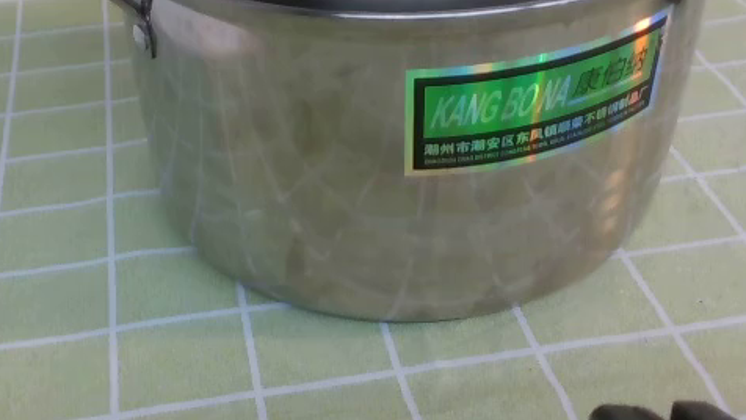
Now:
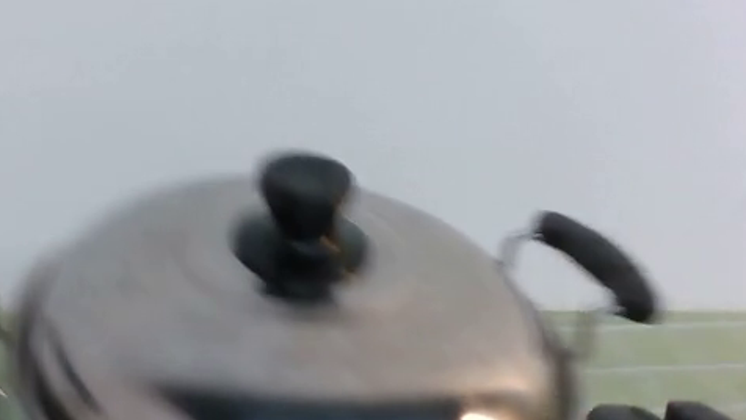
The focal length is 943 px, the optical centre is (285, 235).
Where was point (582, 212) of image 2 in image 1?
out of view
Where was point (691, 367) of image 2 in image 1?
out of view
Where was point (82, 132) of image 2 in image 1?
out of view
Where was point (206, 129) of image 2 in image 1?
out of view
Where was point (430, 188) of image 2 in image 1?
out of view
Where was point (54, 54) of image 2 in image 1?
out of view
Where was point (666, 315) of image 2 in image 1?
out of view
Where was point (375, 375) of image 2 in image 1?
out of view
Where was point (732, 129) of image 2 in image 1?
out of view
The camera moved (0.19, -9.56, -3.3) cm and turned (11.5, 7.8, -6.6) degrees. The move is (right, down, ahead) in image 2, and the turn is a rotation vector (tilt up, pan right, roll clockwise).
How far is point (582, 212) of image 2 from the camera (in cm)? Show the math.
In image 1: out of view, so can't triangulate
Depth ~ 62.3 cm
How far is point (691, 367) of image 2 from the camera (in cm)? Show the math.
In image 1: out of view, so can't triangulate
Depth ~ 61.9 cm
